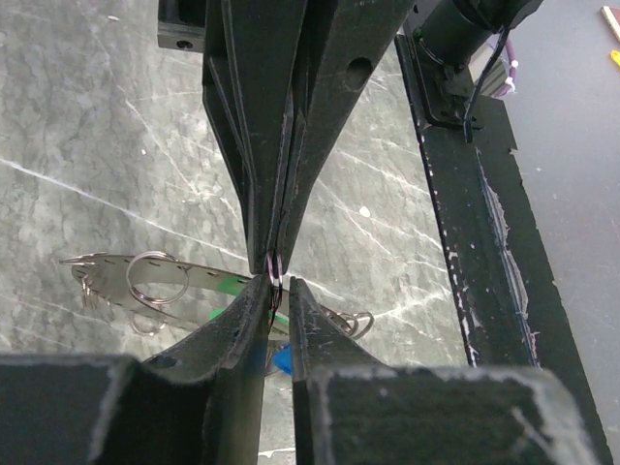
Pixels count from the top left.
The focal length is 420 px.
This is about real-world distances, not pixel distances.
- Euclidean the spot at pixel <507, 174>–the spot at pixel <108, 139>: 14.7 inches.
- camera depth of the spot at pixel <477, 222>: 15.7 inches.
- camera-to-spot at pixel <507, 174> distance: 17.1 inches.
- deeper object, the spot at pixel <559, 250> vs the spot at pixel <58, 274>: The spot at pixel <559, 250>.
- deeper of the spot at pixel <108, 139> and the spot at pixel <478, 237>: The spot at pixel <478, 237>.
